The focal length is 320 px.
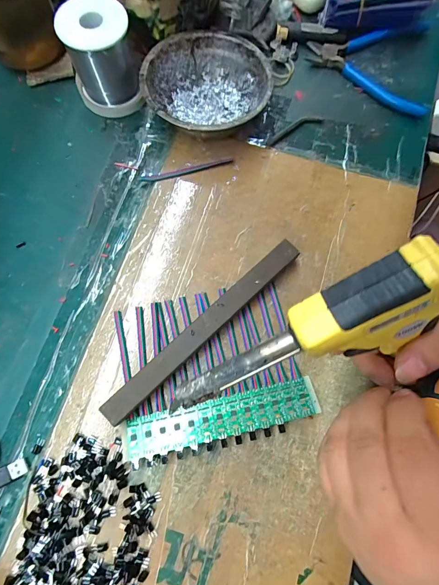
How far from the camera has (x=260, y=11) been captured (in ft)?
1.307

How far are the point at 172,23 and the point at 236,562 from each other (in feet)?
1.623

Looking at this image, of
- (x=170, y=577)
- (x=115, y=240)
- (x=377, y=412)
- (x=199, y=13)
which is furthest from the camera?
(x=199, y=13)

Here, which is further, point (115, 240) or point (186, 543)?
point (115, 240)

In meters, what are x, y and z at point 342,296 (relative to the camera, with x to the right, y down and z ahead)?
(0.063, 0.003, 0.161)

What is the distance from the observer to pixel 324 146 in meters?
0.354

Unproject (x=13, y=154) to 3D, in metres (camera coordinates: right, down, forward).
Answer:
(-0.218, -0.144, 0.351)

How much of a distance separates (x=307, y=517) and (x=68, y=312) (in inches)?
10.63

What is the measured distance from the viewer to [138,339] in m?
0.281

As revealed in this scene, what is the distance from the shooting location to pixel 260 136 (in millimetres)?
357

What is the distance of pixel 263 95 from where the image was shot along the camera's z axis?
32.7 centimetres

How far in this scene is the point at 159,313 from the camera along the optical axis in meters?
0.287

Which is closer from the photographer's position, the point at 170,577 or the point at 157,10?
the point at 170,577

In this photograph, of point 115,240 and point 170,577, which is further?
point 115,240

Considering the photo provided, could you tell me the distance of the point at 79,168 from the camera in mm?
346

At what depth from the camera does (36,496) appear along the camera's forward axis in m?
0.238

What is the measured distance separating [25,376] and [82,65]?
30.3cm

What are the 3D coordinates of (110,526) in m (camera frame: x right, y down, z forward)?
(-0.085, 0.183, 0.232)

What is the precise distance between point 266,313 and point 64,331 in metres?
0.186

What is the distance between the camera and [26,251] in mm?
315

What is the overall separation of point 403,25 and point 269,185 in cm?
26.2

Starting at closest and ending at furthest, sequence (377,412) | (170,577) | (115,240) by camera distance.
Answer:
(377,412)
(170,577)
(115,240)

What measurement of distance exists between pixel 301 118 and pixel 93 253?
0.264 metres
